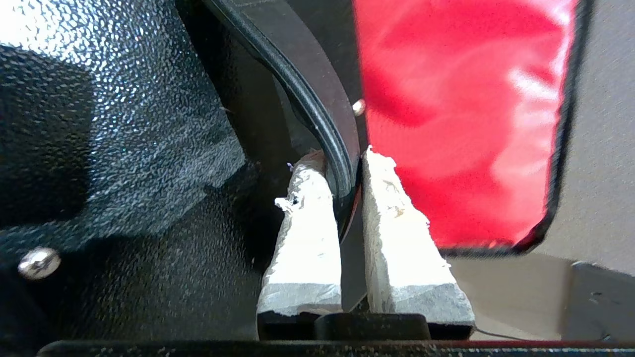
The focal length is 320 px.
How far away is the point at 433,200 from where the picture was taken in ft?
0.980

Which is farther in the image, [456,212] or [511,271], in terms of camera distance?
[511,271]

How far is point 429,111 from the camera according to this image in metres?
0.271

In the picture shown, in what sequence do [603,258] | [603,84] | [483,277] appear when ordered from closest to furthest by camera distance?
[603,84] → [603,258] → [483,277]

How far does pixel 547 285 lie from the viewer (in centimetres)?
39.6

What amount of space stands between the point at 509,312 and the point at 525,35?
0.399 meters

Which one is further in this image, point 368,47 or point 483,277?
point 483,277

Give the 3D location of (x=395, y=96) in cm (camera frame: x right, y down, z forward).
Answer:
(6.4, -7.0, 26.8)

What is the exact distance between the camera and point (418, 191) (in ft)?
0.970

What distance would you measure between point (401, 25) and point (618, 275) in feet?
1.131

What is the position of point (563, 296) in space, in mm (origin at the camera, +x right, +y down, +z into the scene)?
(301, 143, 390)

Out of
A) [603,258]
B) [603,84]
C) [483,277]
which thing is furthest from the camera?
[483,277]

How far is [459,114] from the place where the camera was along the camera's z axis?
0.270m

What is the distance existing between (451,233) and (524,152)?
0.319ft

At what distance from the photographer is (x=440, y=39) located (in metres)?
0.250

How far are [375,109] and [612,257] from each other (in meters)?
0.294

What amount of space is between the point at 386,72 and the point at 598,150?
0.636ft

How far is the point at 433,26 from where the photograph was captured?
247 mm

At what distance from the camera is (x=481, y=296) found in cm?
47.8

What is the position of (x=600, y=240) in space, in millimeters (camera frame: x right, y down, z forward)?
(285, 61, 320)

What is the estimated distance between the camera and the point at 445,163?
0.285 m

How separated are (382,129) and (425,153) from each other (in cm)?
4.5

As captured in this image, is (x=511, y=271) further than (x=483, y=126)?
Yes
